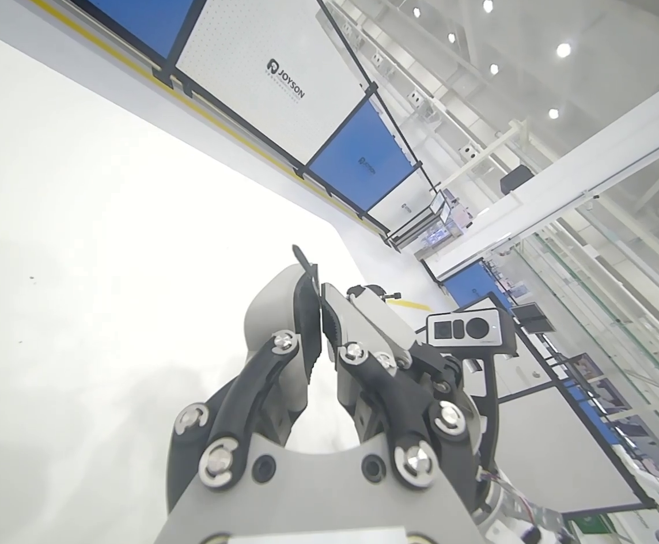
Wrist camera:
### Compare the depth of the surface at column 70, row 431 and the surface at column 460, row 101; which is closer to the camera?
surface at column 70, row 431

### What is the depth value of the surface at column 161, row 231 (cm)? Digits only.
29

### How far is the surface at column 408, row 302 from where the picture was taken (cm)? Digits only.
279

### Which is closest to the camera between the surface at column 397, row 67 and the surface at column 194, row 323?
surface at column 194, row 323

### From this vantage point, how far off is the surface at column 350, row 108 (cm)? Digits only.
236

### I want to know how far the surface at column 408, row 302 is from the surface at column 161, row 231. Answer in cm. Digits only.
274

